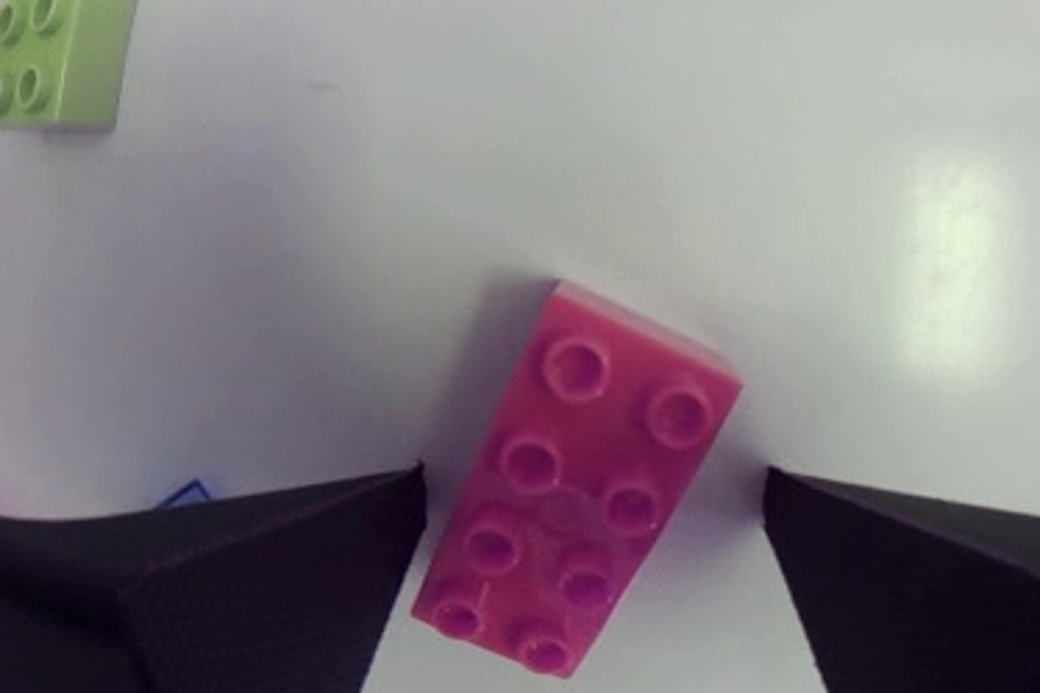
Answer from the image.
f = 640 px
* **the long red brick span across:** 3.3 centimetres
